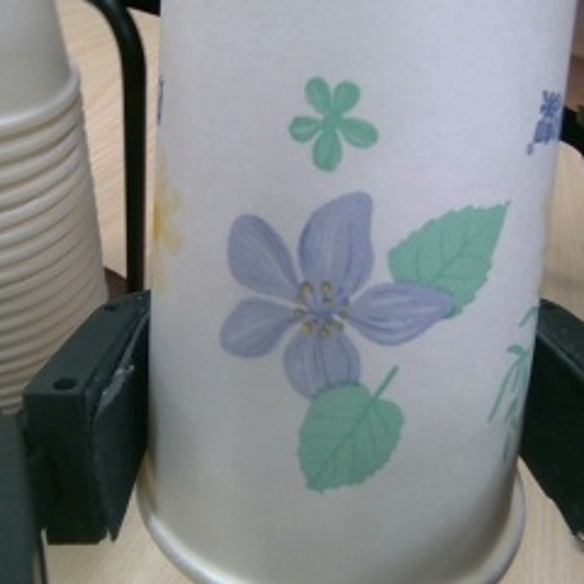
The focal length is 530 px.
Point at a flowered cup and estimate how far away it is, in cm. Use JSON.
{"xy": [361, 120], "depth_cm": 4.8}
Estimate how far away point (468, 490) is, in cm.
6.1
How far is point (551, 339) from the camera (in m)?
0.071
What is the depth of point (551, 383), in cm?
6.9
